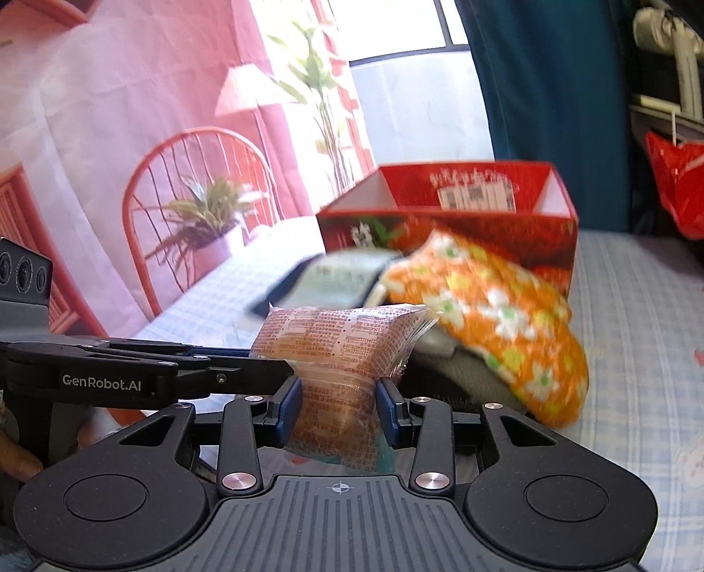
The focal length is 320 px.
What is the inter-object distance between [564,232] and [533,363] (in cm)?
15.0

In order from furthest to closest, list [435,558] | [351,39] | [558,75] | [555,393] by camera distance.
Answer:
[351,39], [558,75], [555,393], [435,558]

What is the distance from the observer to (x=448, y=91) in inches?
64.02

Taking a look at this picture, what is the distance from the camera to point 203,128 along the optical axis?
23.12 inches

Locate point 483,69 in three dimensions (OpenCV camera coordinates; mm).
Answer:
(251, -409, 411)

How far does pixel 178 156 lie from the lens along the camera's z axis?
558mm

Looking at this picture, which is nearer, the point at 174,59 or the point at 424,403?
the point at 424,403

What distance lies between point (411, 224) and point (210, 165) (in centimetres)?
50.4

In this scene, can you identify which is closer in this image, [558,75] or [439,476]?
[439,476]

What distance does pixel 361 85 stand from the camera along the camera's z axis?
67.99 inches

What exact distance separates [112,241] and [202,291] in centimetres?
20.6

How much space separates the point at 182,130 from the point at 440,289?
610mm

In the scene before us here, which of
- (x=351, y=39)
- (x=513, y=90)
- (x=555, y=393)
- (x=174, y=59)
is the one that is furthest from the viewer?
(x=351, y=39)

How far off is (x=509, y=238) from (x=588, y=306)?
6.02 inches

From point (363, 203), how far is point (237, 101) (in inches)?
17.68

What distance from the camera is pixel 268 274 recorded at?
0.58m

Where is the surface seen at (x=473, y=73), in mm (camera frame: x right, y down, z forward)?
(836, -1440, 1510)

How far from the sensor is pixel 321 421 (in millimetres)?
138

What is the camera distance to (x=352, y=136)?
1.01m

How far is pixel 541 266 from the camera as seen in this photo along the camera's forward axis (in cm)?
29.1

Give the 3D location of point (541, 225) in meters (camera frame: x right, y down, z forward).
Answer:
(0.197, -0.079, 0.265)

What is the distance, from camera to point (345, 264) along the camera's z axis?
33.4 cm

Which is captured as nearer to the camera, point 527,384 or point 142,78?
point 527,384
